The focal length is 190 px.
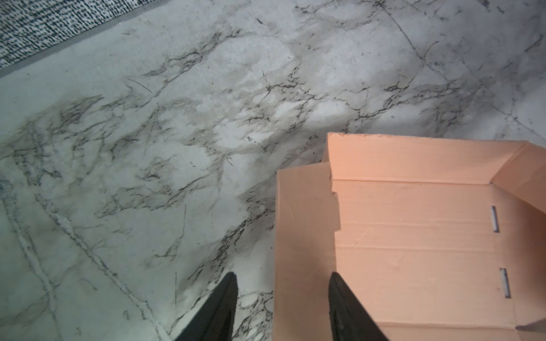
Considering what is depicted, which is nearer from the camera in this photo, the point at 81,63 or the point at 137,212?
the point at 137,212

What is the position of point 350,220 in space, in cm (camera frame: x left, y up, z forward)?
(-5.6, -3.4, 15.0)

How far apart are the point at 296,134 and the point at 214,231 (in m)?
0.099

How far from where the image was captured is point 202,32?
0.183 meters

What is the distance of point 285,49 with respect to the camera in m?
0.180

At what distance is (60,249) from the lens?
146 millimetres

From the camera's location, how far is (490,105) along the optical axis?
0.172 meters

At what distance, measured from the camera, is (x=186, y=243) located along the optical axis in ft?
0.483

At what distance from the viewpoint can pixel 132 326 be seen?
5.36 inches

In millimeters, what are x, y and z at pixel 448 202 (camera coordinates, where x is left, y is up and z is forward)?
(-136, -22, 154)

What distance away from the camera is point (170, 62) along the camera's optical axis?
0.177 metres

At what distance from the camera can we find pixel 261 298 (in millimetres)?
140

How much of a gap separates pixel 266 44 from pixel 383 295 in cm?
22.3

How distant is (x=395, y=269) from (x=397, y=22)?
21.4 cm

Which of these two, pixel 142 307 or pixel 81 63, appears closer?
pixel 142 307

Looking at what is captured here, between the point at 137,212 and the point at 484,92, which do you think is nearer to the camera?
the point at 137,212
